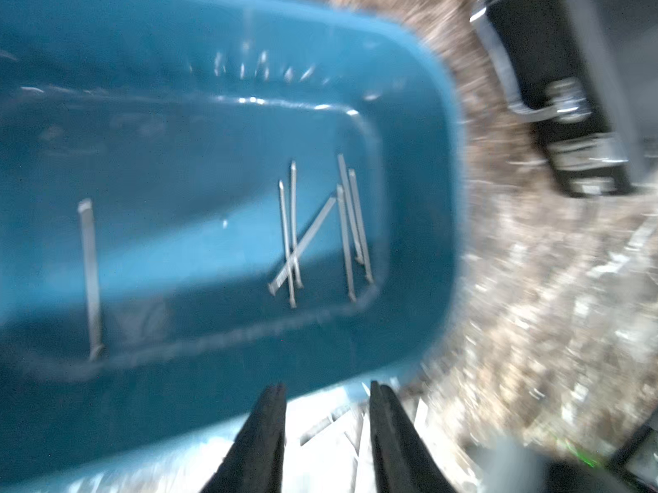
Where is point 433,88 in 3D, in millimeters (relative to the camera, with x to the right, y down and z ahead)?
(56, -81, 150)

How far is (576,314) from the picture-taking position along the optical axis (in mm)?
313

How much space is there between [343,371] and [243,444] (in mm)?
87

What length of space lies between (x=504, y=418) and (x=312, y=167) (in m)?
0.294

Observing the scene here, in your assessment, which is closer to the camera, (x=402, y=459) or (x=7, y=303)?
(x=402, y=459)

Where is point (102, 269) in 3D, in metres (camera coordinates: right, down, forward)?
(-0.121, 0.011, 0.150)

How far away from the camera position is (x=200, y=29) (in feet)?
0.385

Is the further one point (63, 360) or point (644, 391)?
point (644, 391)

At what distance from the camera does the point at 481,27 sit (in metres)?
0.224

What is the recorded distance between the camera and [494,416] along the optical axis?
0.904 feet

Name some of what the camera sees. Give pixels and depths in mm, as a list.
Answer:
- lone nail (90,276): 148 mm
- storage box (152,139): 153 mm

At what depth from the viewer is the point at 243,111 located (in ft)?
0.553

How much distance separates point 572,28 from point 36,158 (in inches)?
13.22

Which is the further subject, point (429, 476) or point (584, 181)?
point (584, 181)

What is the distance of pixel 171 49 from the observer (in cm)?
12.7

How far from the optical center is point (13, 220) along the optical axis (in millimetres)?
134

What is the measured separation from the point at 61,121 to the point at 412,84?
7.21 inches

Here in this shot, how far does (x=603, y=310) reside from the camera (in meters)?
0.331
